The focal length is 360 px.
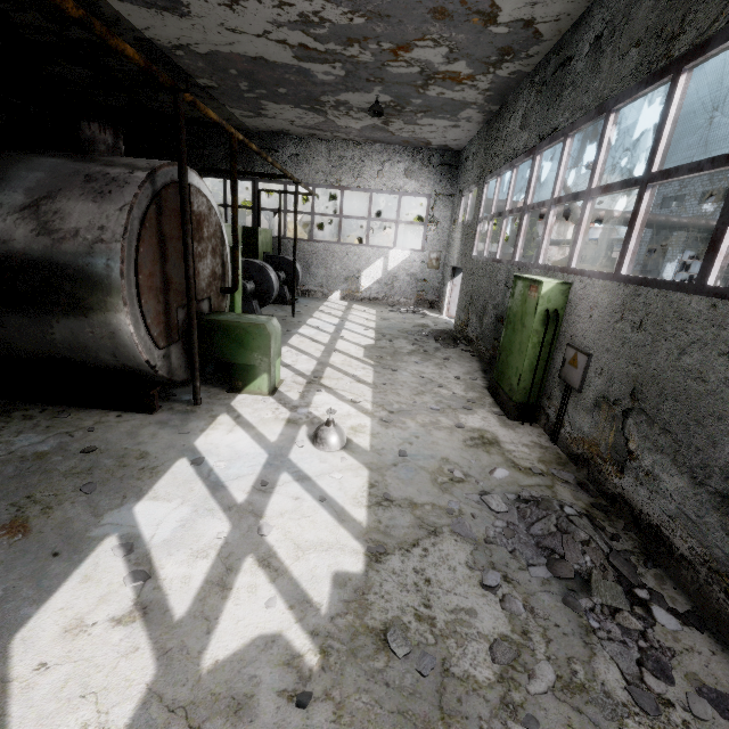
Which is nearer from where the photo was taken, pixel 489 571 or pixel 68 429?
pixel 489 571

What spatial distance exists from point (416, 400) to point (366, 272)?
1173 cm

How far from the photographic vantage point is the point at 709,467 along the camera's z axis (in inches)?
129

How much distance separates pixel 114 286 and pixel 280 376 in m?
3.52

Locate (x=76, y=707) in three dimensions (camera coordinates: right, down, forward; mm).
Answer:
(-1738, 2076, 2203)

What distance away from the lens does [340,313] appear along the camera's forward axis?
1465 centimetres

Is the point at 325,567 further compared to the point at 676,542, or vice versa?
the point at 676,542

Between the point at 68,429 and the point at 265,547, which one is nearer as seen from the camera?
the point at 265,547

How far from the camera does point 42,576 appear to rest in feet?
9.77

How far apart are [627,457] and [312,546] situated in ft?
12.2

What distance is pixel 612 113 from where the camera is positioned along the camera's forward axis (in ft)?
17.4

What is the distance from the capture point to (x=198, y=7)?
7.21m

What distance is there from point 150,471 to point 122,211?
3304 millimetres

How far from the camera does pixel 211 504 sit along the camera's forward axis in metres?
3.93

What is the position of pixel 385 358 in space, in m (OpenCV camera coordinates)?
(0.55, -0.16, 9.49)

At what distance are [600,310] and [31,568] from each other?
682 cm

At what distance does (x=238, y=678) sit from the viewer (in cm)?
242

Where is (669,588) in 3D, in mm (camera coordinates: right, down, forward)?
(2852, 2095, 3412)

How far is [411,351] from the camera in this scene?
407 inches

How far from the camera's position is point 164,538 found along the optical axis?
3449mm

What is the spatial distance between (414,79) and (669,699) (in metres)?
12.0

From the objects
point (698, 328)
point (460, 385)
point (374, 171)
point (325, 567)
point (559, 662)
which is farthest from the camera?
point (374, 171)

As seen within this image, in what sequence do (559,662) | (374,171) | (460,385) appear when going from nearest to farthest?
(559,662) → (460,385) → (374,171)
